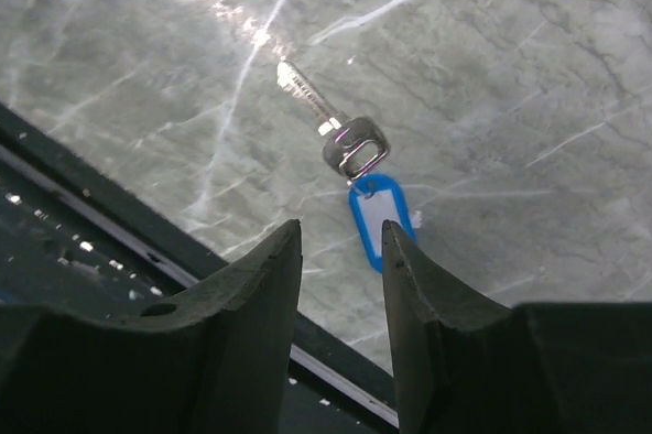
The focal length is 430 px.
Q: Fingertips: closer than 0.019 metres to the blue key tag at (377,201)? Answer yes or no.
A: no
Q: How much more forward travel do the fingers need to be level with the bare silver key at (355,145), in m?
A: 0.038 metres
Q: Where is the bare silver key at (355,145) left-right relative to the gripper fingers, and how far, in m?
A: 0.005 metres right
